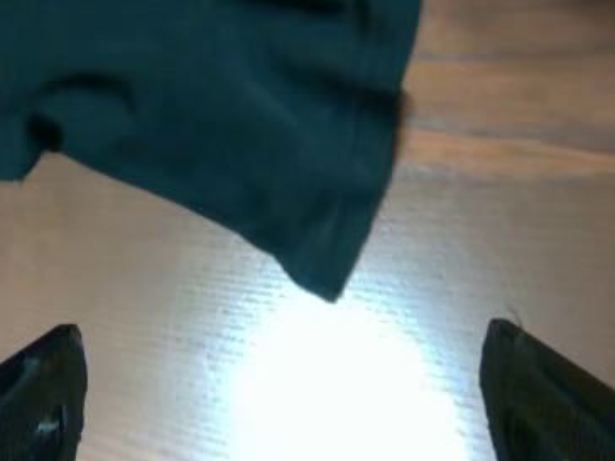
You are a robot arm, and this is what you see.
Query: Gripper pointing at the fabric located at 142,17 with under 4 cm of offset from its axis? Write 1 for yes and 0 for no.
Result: 0
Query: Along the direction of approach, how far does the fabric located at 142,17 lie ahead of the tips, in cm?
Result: 17.3 cm
